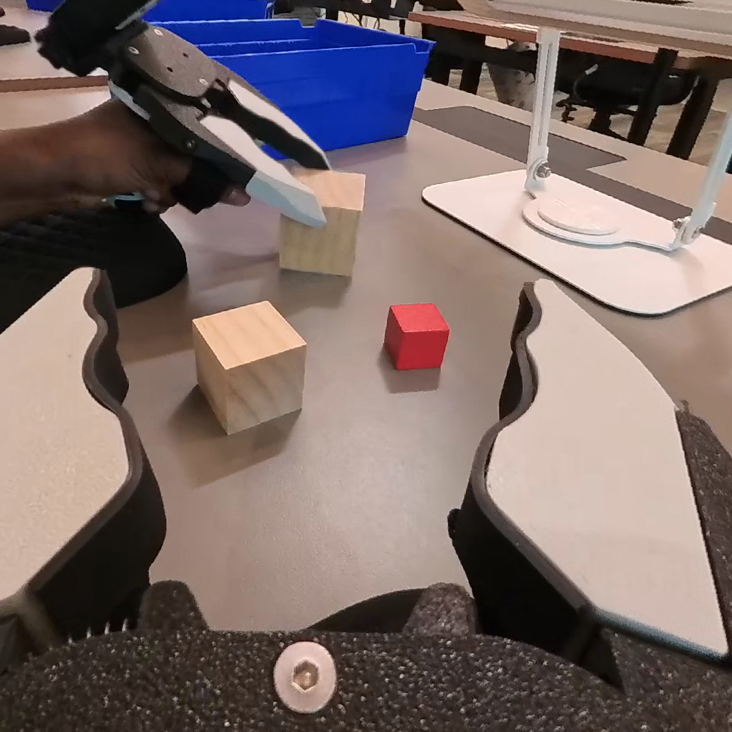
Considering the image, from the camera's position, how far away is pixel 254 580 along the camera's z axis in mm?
191

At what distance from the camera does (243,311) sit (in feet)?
0.801

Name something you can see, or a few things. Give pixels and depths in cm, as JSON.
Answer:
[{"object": "grey table", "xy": [364, 498], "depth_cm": 22.2}, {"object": "red cube", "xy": [417, 336], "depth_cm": 27.3}]

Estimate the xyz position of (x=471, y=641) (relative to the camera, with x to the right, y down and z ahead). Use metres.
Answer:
(0.010, 0.026, 0.057)

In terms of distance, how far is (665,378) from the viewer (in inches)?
12.09

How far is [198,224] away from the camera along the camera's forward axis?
0.390m

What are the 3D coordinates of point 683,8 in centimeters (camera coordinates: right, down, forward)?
(17.3, -19.9, 29.6)

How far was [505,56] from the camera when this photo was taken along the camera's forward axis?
1.997 meters

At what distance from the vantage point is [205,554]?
194 millimetres

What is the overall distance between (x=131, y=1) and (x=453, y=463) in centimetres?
27.1

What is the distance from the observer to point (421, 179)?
1.665ft

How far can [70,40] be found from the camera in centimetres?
25.2

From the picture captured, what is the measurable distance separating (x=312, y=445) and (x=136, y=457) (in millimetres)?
166
